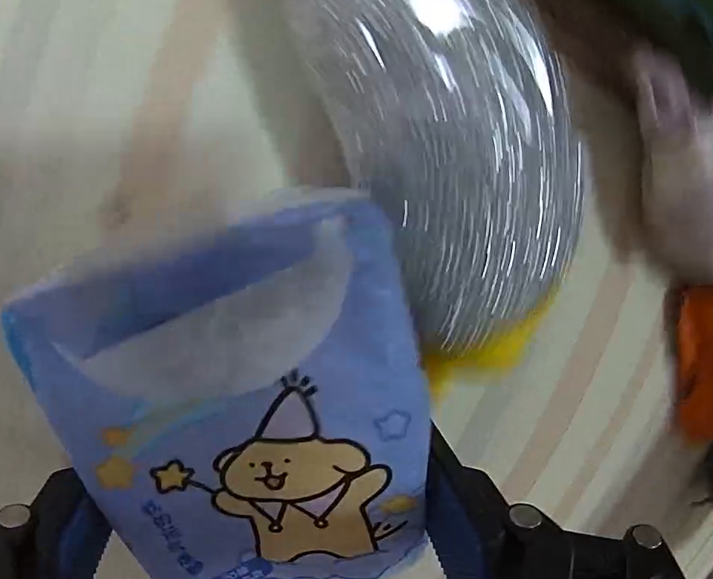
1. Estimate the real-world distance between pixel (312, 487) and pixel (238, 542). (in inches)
0.9 in
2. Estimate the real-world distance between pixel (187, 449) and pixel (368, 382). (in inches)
1.4 in
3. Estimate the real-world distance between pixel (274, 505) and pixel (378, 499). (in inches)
0.9 in
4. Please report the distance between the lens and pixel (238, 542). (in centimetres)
8.7 cm
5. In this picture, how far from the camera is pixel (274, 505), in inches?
3.4 in
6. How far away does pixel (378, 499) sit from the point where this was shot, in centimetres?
9.3 cm
